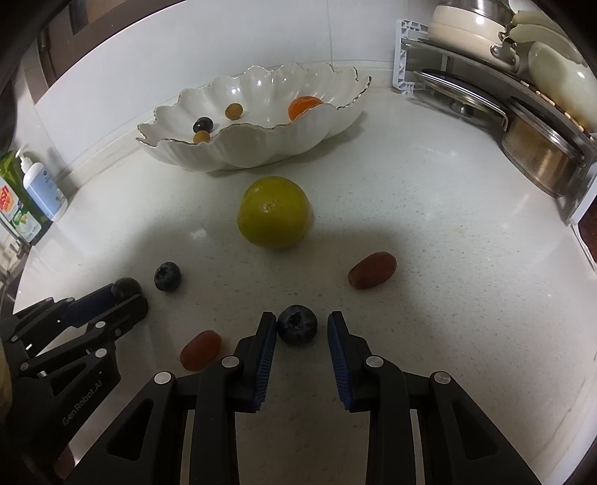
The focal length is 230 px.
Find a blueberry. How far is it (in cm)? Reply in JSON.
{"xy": [297, 322], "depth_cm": 12.0}
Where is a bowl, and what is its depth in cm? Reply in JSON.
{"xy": [264, 137], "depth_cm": 15.3}
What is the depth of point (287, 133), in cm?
15.8
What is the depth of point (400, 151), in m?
0.224
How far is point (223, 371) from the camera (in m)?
0.071
